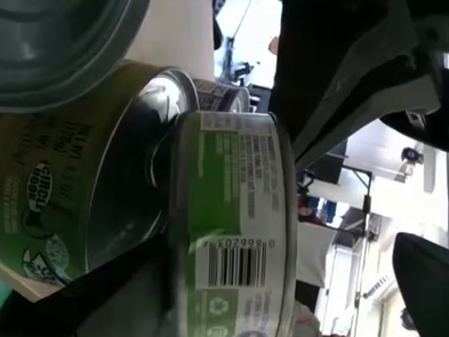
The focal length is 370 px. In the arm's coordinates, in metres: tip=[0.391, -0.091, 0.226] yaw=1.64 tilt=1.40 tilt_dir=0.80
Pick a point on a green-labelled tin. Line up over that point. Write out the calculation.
Green-labelled tin: pixel (231, 233)
Where the gripper would land: (127, 211)
Gap right in the image ≈ -0.004 m
Gap up in the image ≈ 0.018 m, ignoring height (the point only appears below the landing spot because of the viewpoint)
Image right, in the arm's axes = (cos(yaw), sin(yaw)) = (cos(1.64), sin(1.64)) = (-0.069, 0.998)
Image up, in the arm's axes = (-sin(yaw), cos(yaw)) = (-0.998, -0.069)
Move = gap right × image right + gap up × image up = -0.004 × (-0.069, 0.998) + 0.018 × (-0.998, -0.069) = (-0.018, -0.005) m
Target = tip + move = (0.391, -0.091) + (-0.018, -0.005) = (0.373, -0.096) m
Length of the move = √((-0.018)² + (-0.005)²) = 0.019 m
Lined up before the move (within 0.02 m)? 0.019 < 0.02, so yes
